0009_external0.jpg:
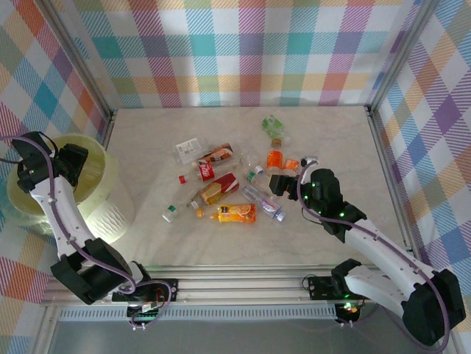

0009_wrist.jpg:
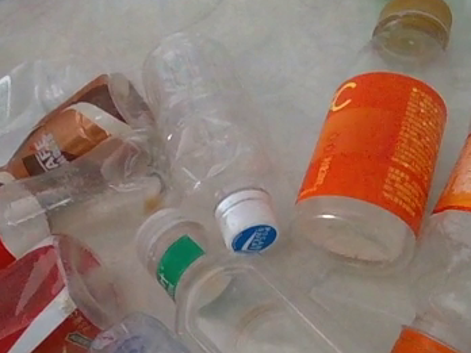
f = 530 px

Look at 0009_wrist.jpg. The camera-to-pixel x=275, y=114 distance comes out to 37.2cm.
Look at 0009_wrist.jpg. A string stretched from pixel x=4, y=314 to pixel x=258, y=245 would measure 14.5cm.
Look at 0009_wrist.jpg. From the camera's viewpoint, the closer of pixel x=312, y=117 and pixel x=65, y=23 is pixel x=312, y=117.
